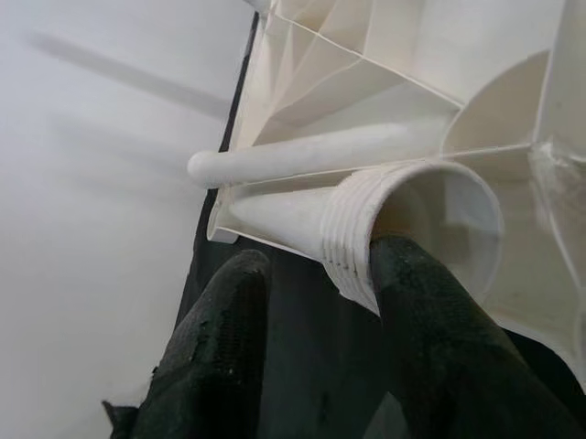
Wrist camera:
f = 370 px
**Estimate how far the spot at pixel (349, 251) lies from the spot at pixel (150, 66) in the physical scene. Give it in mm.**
724 mm.

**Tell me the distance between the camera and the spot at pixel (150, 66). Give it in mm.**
693 mm.

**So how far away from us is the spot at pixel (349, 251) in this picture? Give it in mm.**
100 mm.

